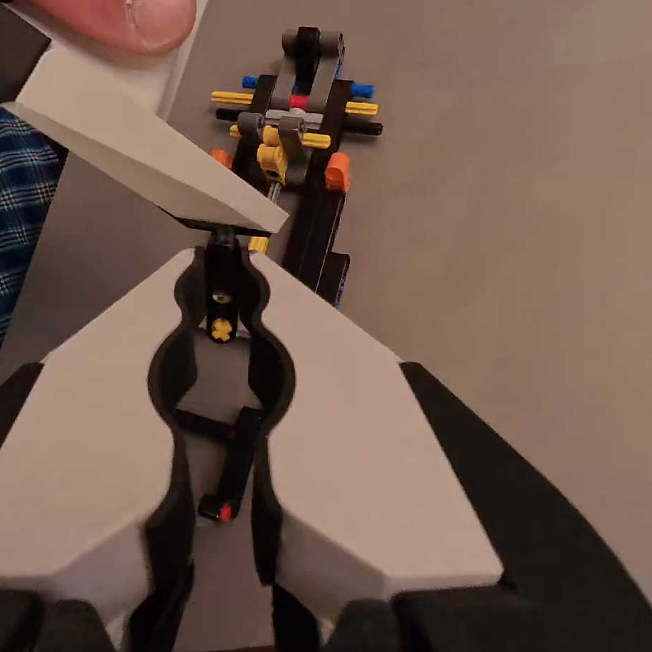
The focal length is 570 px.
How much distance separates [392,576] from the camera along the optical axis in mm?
67

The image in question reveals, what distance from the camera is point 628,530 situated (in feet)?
0.621

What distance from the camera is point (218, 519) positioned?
0.188 m

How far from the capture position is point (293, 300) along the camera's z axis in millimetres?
111
